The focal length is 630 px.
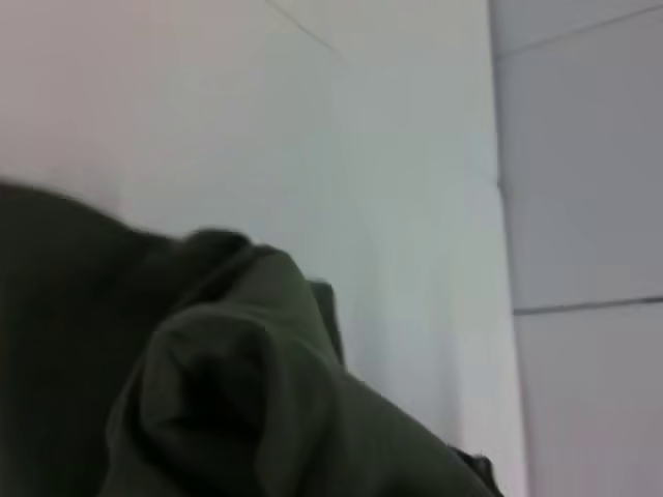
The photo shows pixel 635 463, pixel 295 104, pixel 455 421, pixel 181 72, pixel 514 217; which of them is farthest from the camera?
pixel 514 217

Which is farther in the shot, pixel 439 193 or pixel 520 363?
pixel 520 363

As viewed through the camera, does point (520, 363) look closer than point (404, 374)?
No

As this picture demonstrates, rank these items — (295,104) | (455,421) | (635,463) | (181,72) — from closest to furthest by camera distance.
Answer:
(181,72)
(295,104)
(455,421)
(635,463)

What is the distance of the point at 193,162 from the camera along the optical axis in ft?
1.156

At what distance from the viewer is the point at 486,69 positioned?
85.8cm

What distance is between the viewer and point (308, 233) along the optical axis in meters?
0.436

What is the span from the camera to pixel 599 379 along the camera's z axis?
0.756 metres

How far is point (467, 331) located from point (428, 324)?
0.324ft

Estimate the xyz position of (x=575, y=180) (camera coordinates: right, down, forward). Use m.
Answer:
(0.320, -0.091, 0.811)

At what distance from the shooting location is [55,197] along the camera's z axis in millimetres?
272

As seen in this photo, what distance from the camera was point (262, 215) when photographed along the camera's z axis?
1.303 feet

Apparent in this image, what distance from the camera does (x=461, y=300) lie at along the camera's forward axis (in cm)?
65.9

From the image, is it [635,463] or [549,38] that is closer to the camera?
[635,463]

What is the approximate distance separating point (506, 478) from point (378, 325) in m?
0.311

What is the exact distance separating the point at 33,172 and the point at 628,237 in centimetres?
69.1

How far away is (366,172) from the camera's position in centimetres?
52.1

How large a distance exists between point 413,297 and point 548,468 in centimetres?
37.3

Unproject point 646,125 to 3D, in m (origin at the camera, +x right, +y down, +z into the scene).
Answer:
(0.390, -0.153, 0.771)

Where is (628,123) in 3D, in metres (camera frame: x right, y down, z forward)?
(0.374, -0.158, 0.785)

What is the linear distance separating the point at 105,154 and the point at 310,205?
0.561 feet

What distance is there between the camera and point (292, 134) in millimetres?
440

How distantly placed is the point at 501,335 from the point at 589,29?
42.4 centimetres
